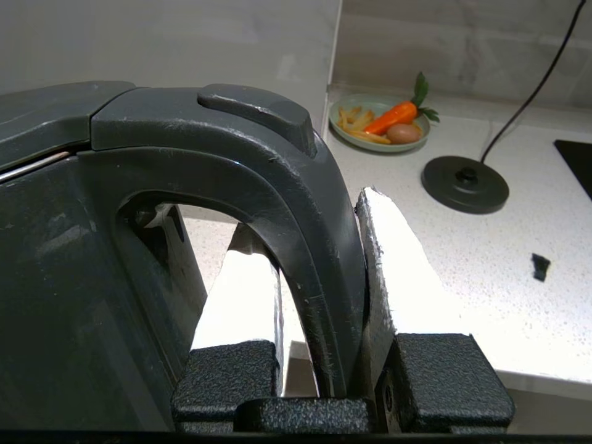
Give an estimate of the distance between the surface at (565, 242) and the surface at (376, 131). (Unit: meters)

0.354

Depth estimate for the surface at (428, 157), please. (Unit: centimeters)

75.3

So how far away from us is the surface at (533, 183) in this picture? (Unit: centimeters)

72.3

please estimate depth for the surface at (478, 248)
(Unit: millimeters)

592

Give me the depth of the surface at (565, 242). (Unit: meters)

0.618

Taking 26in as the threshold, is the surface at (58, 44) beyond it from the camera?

No

